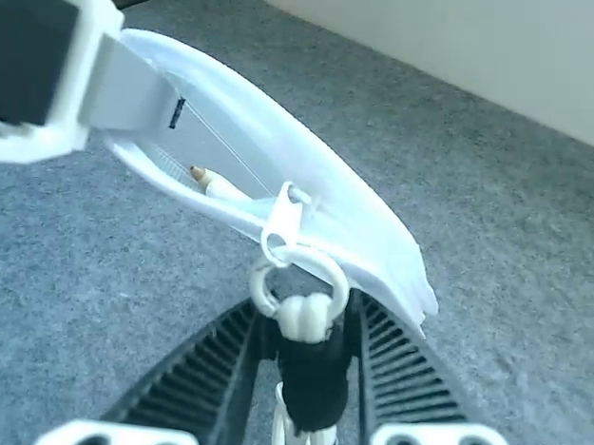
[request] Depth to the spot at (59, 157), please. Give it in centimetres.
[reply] About 40.4cm from the camera.
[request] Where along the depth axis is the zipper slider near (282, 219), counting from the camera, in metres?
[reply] Roughly 0.119m.
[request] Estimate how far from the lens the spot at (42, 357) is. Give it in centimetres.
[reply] I'd estimate 27.9cm.
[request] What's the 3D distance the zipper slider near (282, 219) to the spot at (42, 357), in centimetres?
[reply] Around 24.2cm, point to point.
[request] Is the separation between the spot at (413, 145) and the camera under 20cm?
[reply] No.
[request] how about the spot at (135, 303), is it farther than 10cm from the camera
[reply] Yes.
